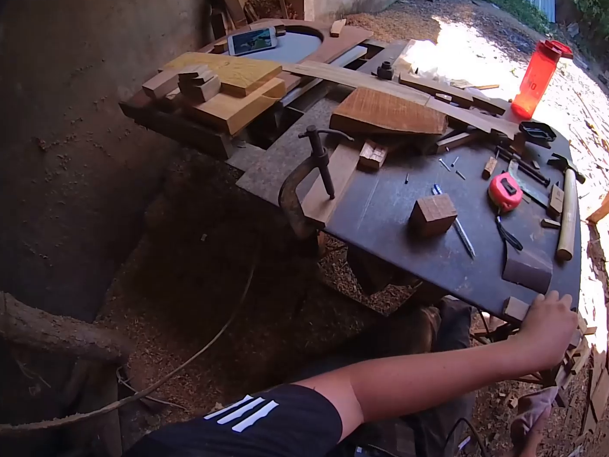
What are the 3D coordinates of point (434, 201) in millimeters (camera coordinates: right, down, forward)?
(178, -37, 337)

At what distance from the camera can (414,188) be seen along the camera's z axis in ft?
1.326

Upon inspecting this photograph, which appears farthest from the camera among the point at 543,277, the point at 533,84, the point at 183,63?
the point at 183,63

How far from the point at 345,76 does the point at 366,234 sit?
1.248 ft

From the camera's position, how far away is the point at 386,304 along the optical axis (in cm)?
106.5

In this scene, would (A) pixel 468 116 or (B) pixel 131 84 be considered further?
(B) pixel 131 84

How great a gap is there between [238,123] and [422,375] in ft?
1.574

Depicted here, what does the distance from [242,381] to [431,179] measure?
36.44 inches

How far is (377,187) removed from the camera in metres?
0.410

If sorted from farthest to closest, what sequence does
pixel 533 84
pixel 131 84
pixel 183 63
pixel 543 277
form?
pixel 131 84
pixel 183 63
pixel 533 84
pixel 543 277

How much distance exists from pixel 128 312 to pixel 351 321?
0.959 meters

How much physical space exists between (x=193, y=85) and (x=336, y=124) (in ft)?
0.969

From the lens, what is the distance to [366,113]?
16.50 inches

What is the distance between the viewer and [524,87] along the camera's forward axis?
1.409 ft

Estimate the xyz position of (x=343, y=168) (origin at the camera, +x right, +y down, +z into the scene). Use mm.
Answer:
(62, -96, 415)

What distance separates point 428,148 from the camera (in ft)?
1.410

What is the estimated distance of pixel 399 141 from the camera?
424 millimetres

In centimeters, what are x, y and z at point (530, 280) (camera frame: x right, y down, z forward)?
(34.4, 8.3, 29.5)

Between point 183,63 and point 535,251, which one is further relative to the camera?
point 183,63

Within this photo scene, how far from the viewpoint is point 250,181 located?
17.14 inches

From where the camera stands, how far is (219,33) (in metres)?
0.864

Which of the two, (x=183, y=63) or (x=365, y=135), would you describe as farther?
(x=183, y=63)

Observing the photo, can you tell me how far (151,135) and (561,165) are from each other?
4.502 feet
